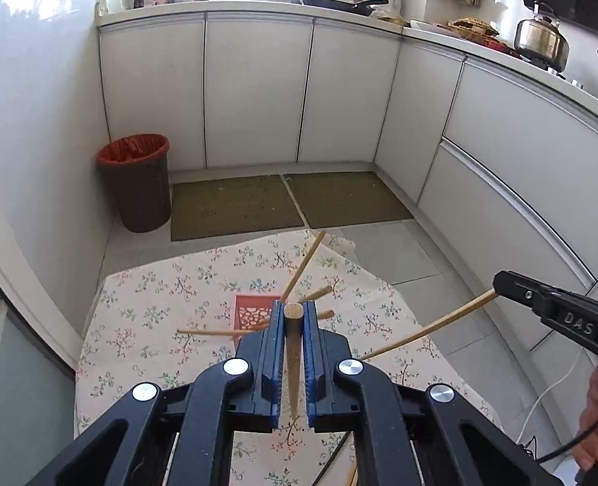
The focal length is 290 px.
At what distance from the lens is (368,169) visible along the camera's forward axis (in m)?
1.46

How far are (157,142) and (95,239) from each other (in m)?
0.41

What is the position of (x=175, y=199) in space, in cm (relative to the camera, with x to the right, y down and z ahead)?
(-51.3, -18.1, 114.1)

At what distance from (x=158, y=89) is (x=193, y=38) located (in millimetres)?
228

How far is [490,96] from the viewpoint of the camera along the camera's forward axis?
2.215ft

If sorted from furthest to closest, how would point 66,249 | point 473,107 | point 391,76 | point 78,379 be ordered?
point 391,76
point 473,107
point 66,249
point 78,379

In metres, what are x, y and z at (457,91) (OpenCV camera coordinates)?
(0.547, -0.515, 0.802)

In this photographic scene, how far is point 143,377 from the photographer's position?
1.228ft

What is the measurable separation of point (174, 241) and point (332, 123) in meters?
0.82

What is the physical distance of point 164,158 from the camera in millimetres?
883

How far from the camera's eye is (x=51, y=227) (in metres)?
0.52

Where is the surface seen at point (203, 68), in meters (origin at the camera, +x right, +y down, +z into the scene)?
(-0.346, -0.634, 0.891)

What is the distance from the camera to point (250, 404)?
6.6cm

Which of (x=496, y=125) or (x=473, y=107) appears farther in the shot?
(x=473, y=107)

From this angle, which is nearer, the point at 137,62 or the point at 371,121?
the point at 137,62

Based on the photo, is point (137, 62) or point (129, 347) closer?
point (129, 347)

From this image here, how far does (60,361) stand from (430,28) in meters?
1.69

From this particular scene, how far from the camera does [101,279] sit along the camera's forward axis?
0.80m

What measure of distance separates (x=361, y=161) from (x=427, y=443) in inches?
57.32

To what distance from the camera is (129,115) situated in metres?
0.91

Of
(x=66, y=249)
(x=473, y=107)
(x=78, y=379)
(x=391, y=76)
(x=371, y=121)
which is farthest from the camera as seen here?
(x=371, y=121)

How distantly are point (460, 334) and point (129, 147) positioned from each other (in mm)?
1321

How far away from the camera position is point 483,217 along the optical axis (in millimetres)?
810
